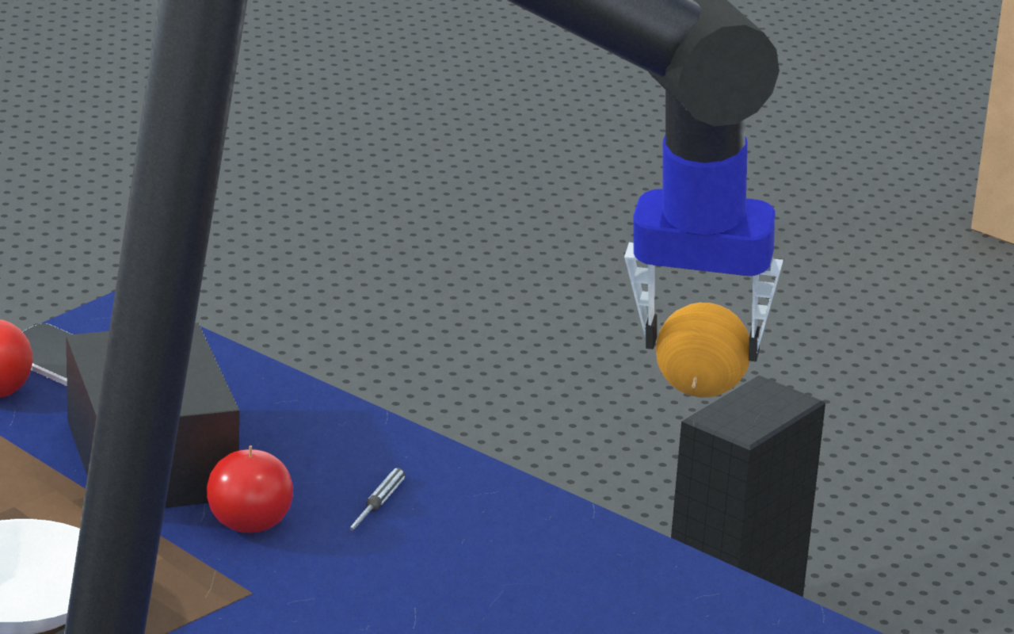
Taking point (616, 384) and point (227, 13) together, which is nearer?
point (227, 13)

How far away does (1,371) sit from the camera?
2644 mm

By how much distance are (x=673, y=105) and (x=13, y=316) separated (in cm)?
267.9

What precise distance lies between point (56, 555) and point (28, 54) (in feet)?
10.317

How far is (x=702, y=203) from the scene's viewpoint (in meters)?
1.990

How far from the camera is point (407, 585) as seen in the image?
2433 millimetres

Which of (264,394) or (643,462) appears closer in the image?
(264,394)

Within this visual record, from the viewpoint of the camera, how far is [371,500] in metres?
2.532

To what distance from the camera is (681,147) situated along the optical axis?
196.9cm

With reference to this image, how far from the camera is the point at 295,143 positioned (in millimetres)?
5128

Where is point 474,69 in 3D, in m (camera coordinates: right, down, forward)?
(-0.062, -0.469, 5.483)

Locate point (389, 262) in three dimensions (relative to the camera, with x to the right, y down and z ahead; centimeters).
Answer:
(-19.2, -8.8, 472.0)

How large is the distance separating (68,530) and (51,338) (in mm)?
402

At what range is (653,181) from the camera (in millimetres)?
5062

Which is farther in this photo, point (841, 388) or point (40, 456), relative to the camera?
point (841, 388)

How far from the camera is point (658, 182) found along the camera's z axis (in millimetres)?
5060

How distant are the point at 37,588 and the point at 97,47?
3203 mm

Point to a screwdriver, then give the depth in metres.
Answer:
[381,494], 2.541 metres
